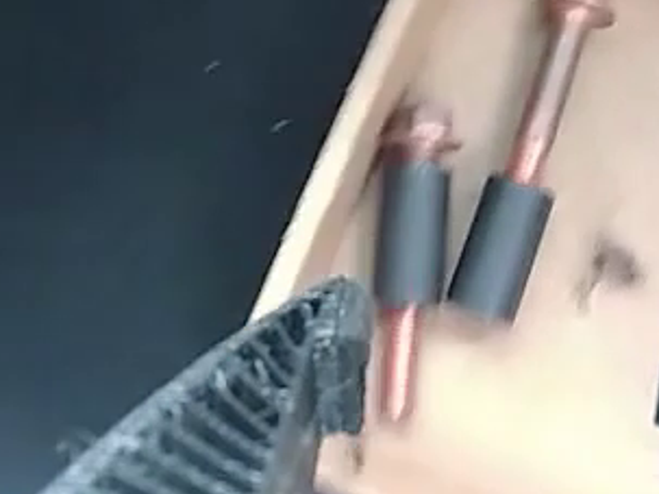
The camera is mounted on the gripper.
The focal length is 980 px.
Input: What's the depth to pixel (x=81, y=434)? A rough figure will do.
Output: approx. 277 mm
Input: What's the depth to pixel (x=259, y=149)? A rough figure will do.
Output: approx. 282 mm
Input: What's the depth to pixel (x=83, y=210)? A rough figure will do.
Output: approx. 284 mm
Input: What's the depth to pixel (x=116, y=460)? A rough figure will do.
Output: approx. 101 mm
Input: What's the depth to pixel (x=462, y=327)? A rough figure will do.
Output: approx. 266 mm
Input: What's the depth to pixel (x=318, y=92)? A rough figure will do.
Output: approx. 282 mm
Input: What distance is pixel (x=183, y=90) from the camera at? A rough figure will do.
Output: approx. 286 mm
